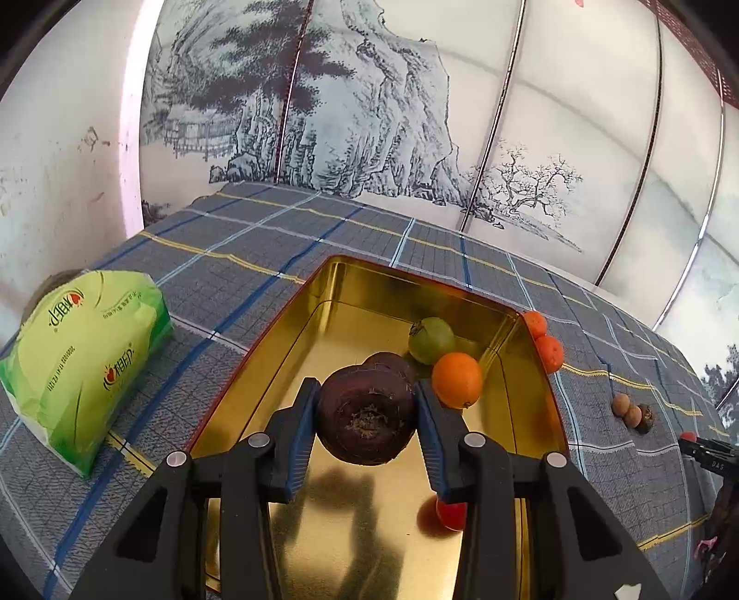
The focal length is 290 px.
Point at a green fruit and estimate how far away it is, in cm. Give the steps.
Pixel: (432, 338)
Opposite edges: (410, 352), (450, 326)
Size in the image = sqrt((450 - 410)**2 + (352 - 326)**2) = 48 px
Physical size ~ 3.6 cm
Distance = focal length * physical size / size in the image = 290 * 3.6 / 48 = 21.8 cm
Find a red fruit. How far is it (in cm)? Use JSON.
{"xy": [452, 515], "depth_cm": 10.5}
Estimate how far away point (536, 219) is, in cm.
62.8
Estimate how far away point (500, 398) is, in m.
0.204
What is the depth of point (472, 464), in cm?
6.6
